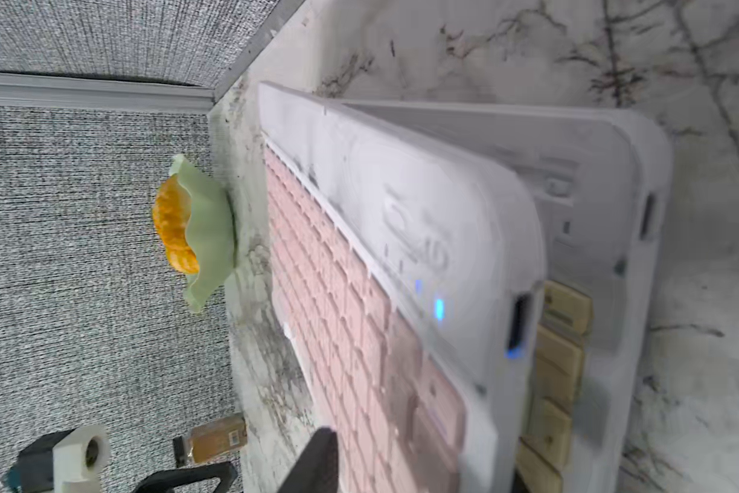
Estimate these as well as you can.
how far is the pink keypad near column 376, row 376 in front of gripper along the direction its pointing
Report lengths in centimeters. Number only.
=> 1.4
